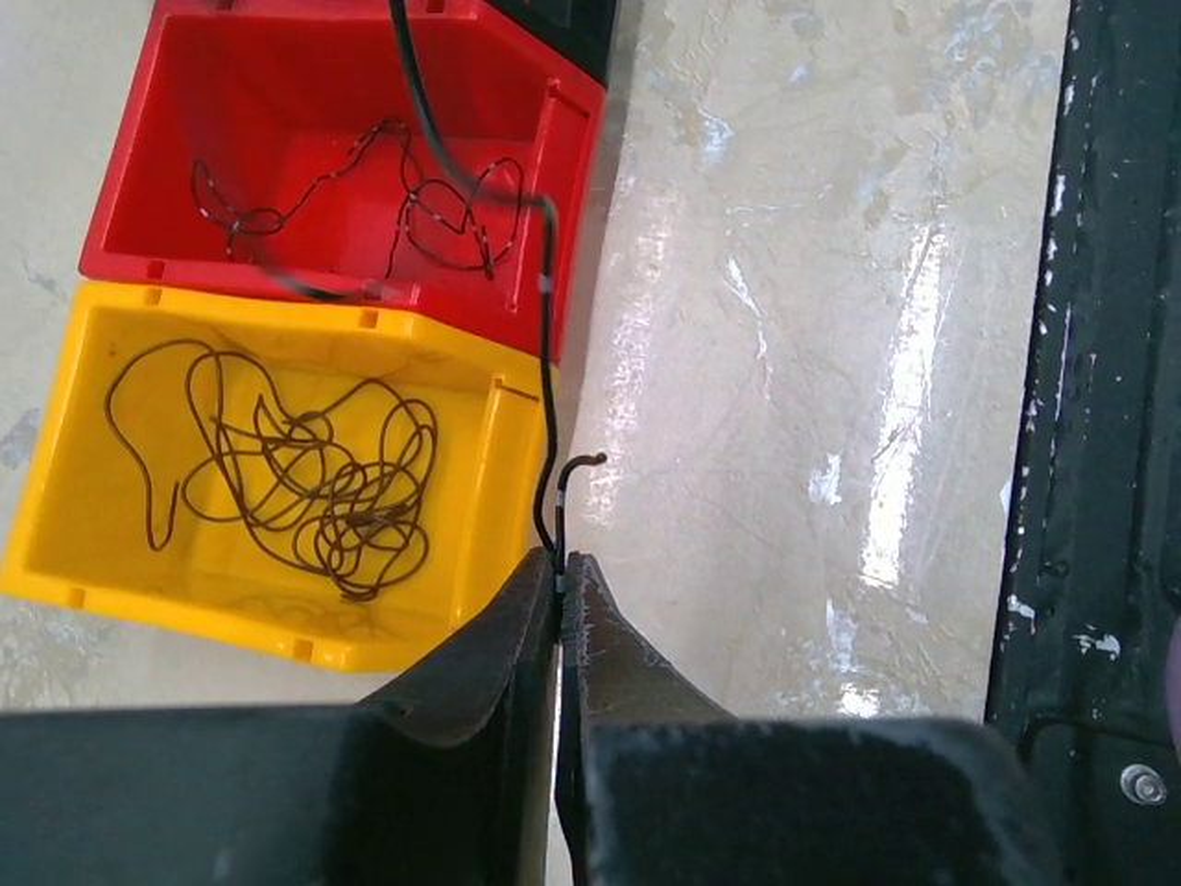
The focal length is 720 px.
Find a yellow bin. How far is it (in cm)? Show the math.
Location: (80, 554)
Endpoints: (46, 416), (527, 527)
Apparent size = sqrt((527 - 46)^2 + (527 - 416)^2) = 494 px
Actual size: about 18.2 cm
Depth = focal length * actual size / apparent size = 720 * 18.2 / 494 = 26.5 cm
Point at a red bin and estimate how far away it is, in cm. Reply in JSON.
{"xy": [272, 148], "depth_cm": 34.5}
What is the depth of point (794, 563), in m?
0.29
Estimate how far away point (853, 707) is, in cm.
27.6
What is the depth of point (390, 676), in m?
0.30
